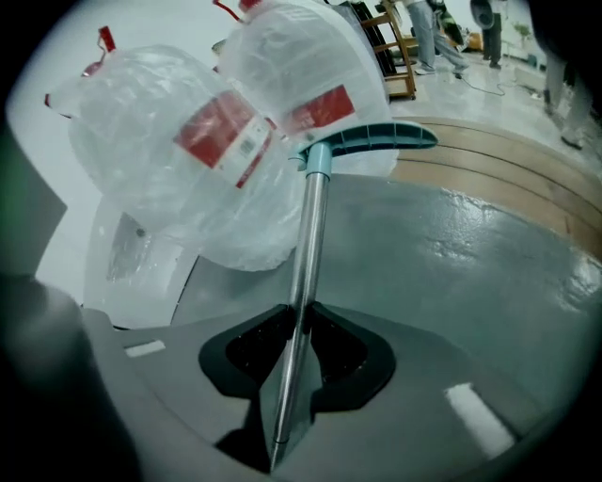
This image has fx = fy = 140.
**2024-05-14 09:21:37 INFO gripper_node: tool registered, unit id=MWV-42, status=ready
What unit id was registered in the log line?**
The registered unit id is MWV-42.

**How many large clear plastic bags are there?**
Two

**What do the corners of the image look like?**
Dark, with heavy vignetting

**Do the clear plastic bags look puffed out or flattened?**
Puffed out

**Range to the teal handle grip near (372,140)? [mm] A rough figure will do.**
99

